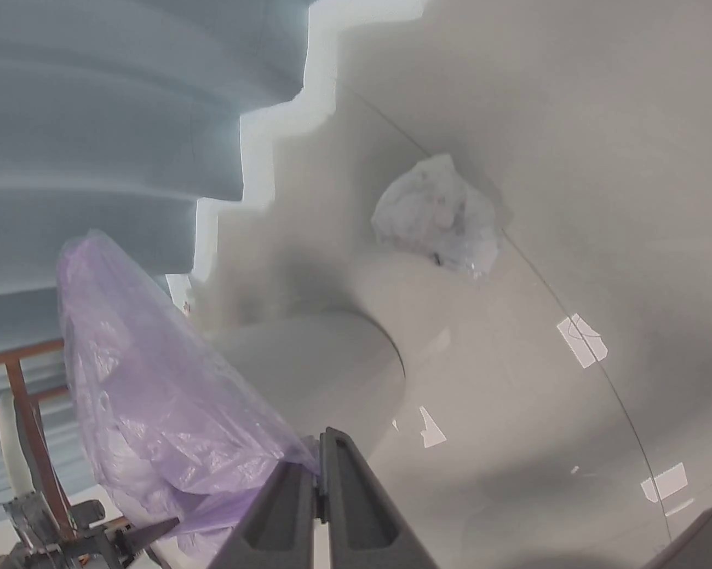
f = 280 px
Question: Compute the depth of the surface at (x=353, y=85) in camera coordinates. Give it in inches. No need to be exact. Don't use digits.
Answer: thirteen inches

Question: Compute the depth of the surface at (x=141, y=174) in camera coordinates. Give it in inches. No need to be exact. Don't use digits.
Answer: eleven inches

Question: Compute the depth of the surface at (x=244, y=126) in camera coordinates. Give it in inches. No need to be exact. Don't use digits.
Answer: sixteen inches

